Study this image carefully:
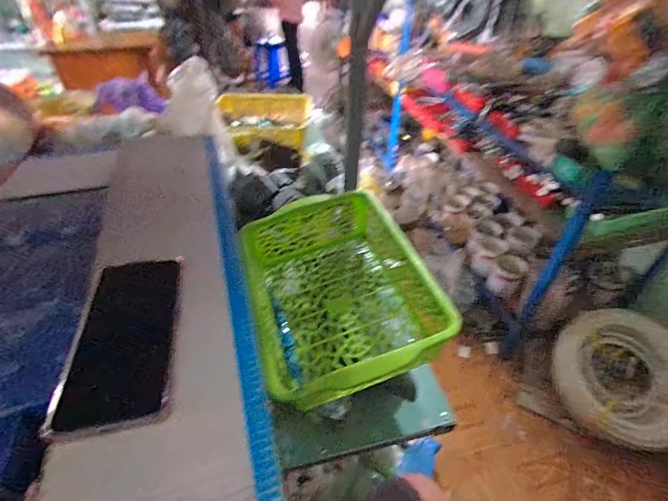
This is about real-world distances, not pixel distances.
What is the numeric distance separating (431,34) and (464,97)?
541 millimetres

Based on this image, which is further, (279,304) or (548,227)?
(548,227)

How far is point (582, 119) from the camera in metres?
0.816

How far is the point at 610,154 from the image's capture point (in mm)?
819

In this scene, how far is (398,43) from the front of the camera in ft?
6.142

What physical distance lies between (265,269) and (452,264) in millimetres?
1123

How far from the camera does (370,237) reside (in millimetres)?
592

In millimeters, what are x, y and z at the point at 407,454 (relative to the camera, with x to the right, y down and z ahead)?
(207, 568, 979)

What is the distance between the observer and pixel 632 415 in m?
1.039

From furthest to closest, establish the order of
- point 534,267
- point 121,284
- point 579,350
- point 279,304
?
point 534,267 > point 579,350 > point 279,304 > point 121,284

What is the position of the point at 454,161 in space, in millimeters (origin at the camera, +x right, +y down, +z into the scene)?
(662, -489, 1934)

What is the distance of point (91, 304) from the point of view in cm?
32.2

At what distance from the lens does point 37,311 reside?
0.374m

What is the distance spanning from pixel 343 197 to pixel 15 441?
45.6 centimetres

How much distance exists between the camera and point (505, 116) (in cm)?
112.6

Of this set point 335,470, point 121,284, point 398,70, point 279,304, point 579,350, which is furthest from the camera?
point 398,70

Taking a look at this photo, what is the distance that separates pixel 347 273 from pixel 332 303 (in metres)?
0.063

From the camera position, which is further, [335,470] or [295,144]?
[295,144]

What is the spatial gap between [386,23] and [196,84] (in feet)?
5.353

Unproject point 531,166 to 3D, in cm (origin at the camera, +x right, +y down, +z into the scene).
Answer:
(59.1, -25.1, 105.0)

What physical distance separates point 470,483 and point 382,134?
81.80 inches

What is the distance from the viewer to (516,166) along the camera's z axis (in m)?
1.115

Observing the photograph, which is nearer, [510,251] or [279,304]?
[279,304]
